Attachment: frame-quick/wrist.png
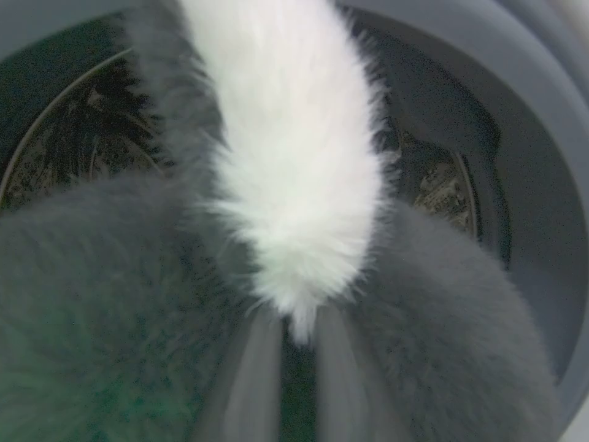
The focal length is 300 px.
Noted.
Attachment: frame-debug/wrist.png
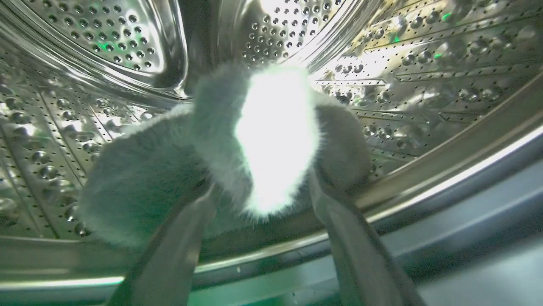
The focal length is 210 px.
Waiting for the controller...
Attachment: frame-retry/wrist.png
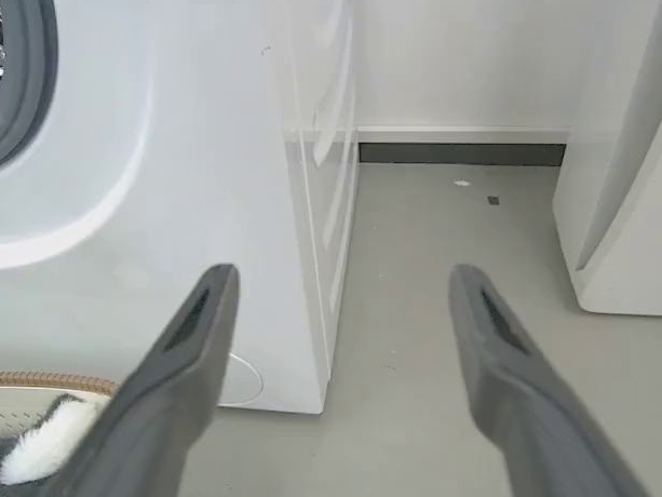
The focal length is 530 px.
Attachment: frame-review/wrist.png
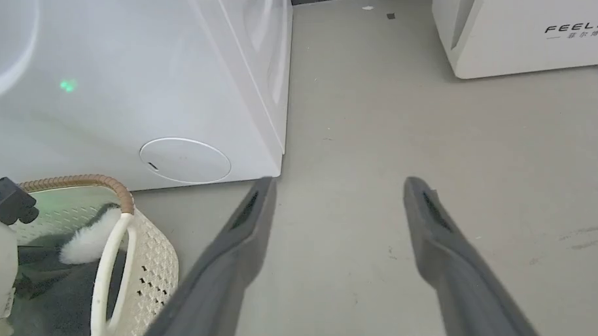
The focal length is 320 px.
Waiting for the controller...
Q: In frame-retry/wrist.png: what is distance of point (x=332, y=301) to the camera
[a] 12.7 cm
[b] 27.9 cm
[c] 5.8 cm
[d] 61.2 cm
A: d
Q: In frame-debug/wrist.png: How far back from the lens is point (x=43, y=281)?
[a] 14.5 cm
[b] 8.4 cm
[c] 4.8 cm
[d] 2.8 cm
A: b
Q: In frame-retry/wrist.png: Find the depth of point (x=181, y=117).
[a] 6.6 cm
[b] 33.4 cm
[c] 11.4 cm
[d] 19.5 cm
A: b
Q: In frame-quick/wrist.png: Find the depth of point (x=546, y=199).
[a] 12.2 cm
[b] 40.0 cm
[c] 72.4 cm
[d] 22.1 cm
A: a
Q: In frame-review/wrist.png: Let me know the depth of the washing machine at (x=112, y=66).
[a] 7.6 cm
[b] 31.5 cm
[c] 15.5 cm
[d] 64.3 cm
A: b
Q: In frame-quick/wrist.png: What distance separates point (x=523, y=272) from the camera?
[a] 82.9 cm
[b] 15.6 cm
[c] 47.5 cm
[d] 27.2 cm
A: b
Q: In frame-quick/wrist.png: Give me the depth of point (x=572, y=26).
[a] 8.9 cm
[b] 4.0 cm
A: a
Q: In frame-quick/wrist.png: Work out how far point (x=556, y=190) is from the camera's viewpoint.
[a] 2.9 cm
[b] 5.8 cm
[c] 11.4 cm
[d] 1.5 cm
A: c
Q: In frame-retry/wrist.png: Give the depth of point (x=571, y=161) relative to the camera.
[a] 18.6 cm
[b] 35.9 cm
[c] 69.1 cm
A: c
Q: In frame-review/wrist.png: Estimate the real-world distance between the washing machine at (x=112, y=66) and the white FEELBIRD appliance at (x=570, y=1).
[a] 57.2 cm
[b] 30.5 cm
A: a
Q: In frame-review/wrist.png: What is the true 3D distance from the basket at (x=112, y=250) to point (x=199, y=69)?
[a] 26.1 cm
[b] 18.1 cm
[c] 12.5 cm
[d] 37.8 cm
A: b
